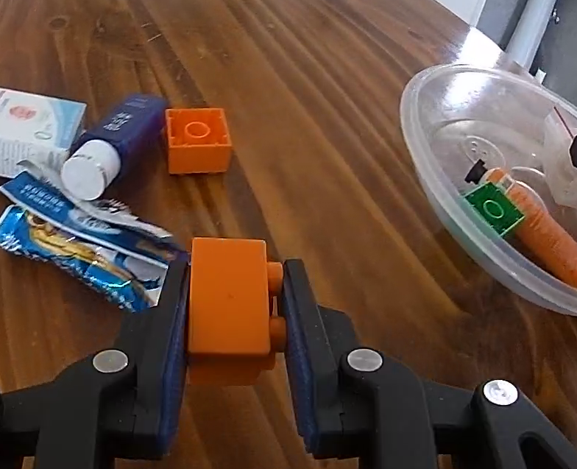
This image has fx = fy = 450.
Prompt: Tell me the distance from the camera to the surface at 494,46. Report lengths in mm. Just the number.
Response: 444

Prompt: What is the distance between the camera and the bowl at 459,107 (mm)? Just the number.
Response: 312

Prompt: Camera distance of the orange toy brick at 228,311 (mm)? Just the number.
Response: 103

Prompt: Please determine how far apart the white-and-blue box at 11,126 and the surface at 26,71 are. Report lengths in mm. Just the number.
Response: 106

Prompt: please estimate depth for the surface at 37,152
Report lengths in mm. Just the number.
Response: 184

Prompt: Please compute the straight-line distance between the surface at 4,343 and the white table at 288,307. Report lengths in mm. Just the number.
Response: not visible

